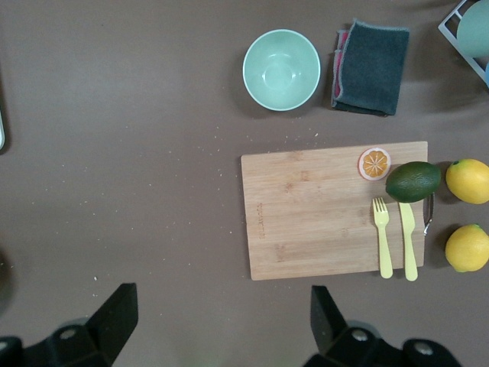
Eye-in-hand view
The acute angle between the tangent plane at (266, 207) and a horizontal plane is 1°.
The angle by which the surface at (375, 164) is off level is 1°.
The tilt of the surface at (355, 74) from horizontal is 13°.
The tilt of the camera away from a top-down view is 10°.
